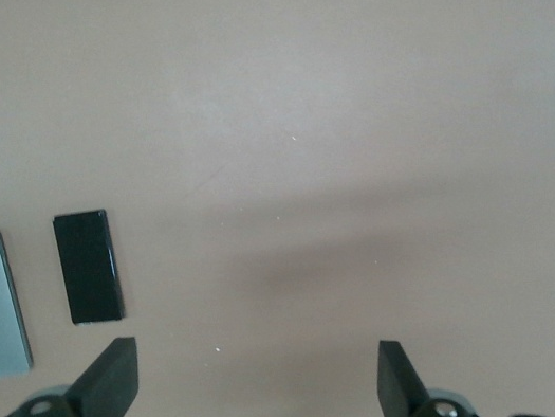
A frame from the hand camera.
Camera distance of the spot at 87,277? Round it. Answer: 57 centimetres.
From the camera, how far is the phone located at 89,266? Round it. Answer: Depth: 57 centimetres.
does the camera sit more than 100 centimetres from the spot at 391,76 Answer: Nope.
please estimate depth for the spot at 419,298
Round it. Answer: Roughly 57 centimetres from the viewpoint.
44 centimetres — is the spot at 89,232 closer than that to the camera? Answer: Nope.
